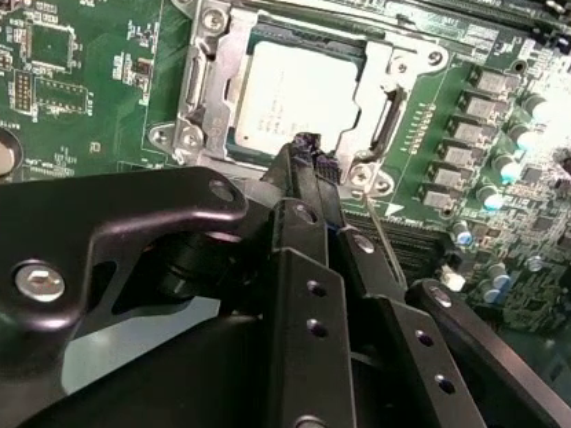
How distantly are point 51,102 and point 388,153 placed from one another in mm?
136

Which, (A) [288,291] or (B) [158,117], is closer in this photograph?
(A) [288,291]

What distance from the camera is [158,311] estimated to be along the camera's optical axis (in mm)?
108

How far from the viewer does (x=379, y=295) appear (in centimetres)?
10.8

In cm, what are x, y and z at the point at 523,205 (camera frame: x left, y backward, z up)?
(-10.2, -23.8, 0.4)

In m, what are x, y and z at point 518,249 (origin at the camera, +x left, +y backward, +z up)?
(-0.106, -0.251, -0.016)

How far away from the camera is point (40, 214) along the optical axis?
0.08 metres

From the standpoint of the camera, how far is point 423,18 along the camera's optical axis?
19.4cm

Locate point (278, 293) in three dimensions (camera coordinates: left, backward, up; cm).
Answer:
(0.1, -8.9, -1.3)

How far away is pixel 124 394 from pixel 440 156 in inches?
7.06

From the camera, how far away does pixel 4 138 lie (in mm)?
212

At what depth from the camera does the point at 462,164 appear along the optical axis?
0.22 meters

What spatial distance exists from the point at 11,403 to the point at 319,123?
160mm

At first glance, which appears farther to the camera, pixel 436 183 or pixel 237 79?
pixel 436 183

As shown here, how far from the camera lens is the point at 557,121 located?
0.714 feet

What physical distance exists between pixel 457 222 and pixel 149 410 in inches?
7.84

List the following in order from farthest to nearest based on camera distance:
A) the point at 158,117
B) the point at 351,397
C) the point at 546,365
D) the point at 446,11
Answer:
the point at 546,365 → the point at 158,117 → the point at 446,11 → the point at 351,397

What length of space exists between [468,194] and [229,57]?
0.383ft

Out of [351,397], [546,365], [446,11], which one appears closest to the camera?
[351,397]

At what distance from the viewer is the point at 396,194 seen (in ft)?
0.77

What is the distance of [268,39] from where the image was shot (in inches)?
7.57

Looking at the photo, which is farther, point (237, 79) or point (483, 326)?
point (237, 79)

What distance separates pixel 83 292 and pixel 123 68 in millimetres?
149
